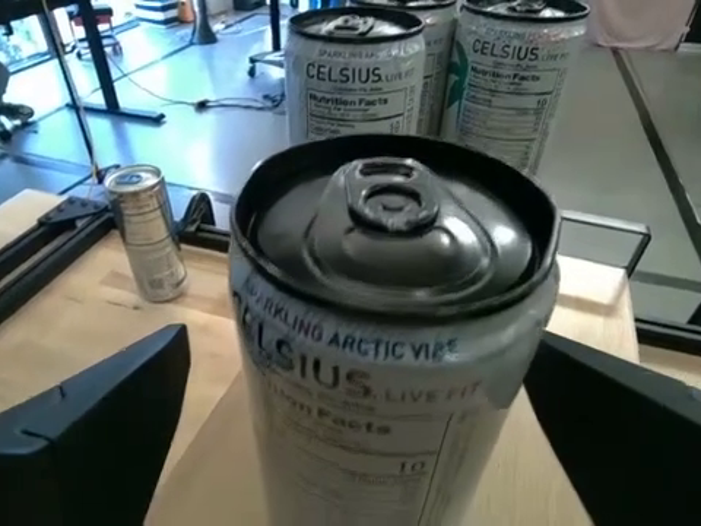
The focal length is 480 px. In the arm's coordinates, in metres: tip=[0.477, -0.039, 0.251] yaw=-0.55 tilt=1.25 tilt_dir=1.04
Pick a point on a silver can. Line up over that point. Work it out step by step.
Silver can: at (357, 48)
Spot straight below the gripper: (367, 343)
Error right in the picture ~ 0.004 m
Error up in the picture ~ 0.106 m
Picture right, in the arm's axes = (cos(yaw), sin(yaw)) = (cos(-0.55), sin(-0.55)) = (0.853, -0.523)
Picture up, in the arm's axes = (-sin(yaw), cos(yaw)) = (0.523, 0.853)
Move = error right * picture right + error up * picture up = 0.004 * (0.853, -0.523) + 0.106 * (0.523, 0.853) = (0.059, 0.088) m
New position = tip + move = (0.477, -0.039) + (0.059, 0.088) = (0.536, 0.049) m
Length of the move = sqrt(0.059**2 + 0.088**2) = 0.106 m
Already lined up (within 0.02 m)? 0.106 >= 0.02, so no
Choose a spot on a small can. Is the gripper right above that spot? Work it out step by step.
Small can: at (135, 183)
Spot straight below the gripper: (367, 343)
Error right in the picture ~ -0.188 m
Error up in the picture ~ 0.308 m
Picture right, in the arm's axes = (cos(yaw), sin(yaw)) = (cos(-0.55), sin(-0.55)) = (0.853, -0.523)
Picture up, in the arm's axes = (-sin(yaw), cos(yaw)) = (0.523, 0.853)
Move = error right * picture right + error up * picture up = -0.188 * (0.853, -0.523) + 0.308 * (0.523, 0.853) = (0.001, 0.361) m
New position = tip + move = (0.477, -0.039) + (0.001, 0.361) = (0.478, 0.322) m
Length of the move = sqrt(0.001**2 + 0.361**2) = 0.361 m
Lined up (within 0.02 m)? 0.361 >= 0.02, so no
